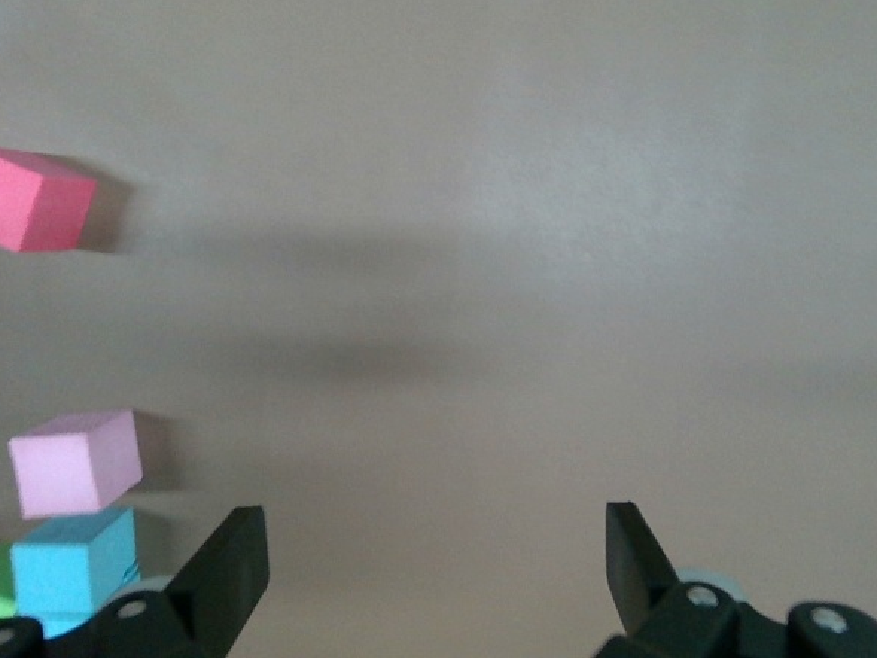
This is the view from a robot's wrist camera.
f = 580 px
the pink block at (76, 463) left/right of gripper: Left
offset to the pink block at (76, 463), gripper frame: 0.288 metres to the left, then 0.092 metres down, then 0.261 metres forward
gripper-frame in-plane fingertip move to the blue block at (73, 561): 0.296 metres to the left, then 0.171 metres down
